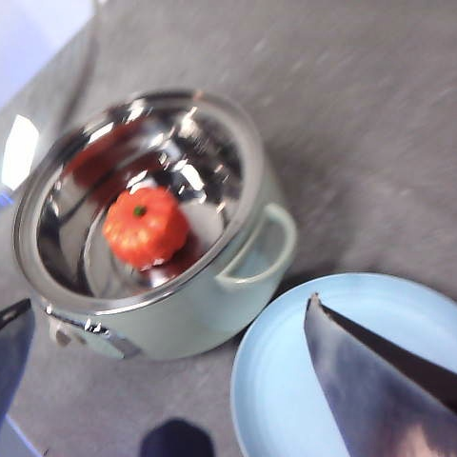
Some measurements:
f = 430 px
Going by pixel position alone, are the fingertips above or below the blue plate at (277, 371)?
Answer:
Above
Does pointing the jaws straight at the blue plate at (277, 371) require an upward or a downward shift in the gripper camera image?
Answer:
Down
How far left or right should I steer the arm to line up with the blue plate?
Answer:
93 mm right
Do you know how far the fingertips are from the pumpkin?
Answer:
257 mm
